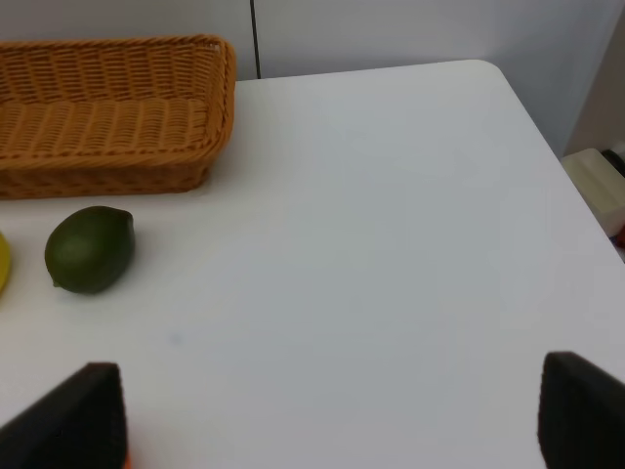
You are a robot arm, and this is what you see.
**depth of the fruit seen at (90, 248)
A) 80.5 cm
B) 44.5 cm**
B)

**how much left or right till im lined up with the fruit seen at (90, 248)
A) left: 16.9 cm
B) right: 16.9 cm**
A)

